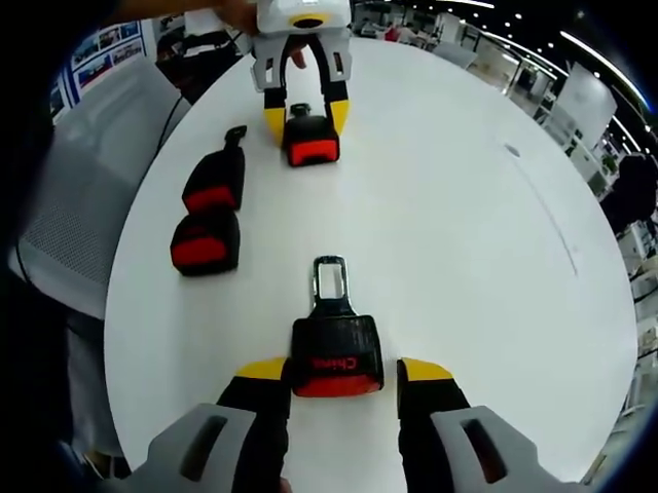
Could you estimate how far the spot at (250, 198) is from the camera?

Approximately 189 millimeters

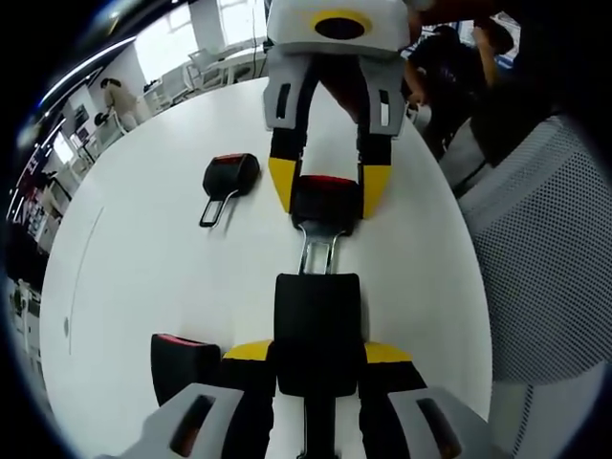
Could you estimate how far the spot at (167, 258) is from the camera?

Approximately 162 millimeters

